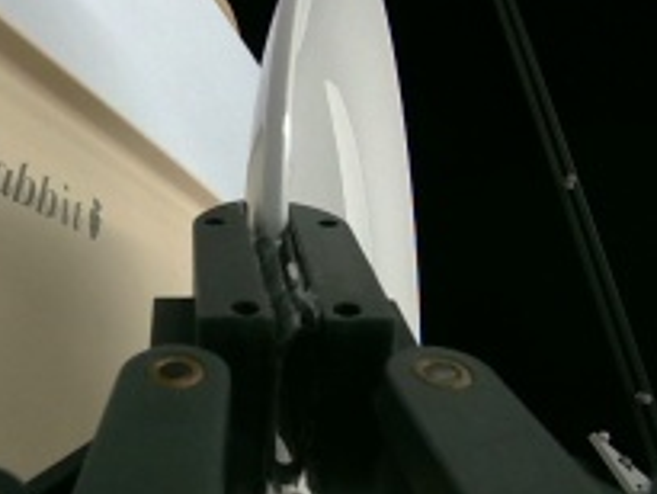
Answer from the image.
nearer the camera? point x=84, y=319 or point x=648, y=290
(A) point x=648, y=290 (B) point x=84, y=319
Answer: (B) point x=84, y=319
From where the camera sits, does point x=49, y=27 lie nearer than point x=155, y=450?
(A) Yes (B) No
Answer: (B) No
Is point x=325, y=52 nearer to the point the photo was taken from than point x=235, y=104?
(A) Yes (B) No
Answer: (A) Yes
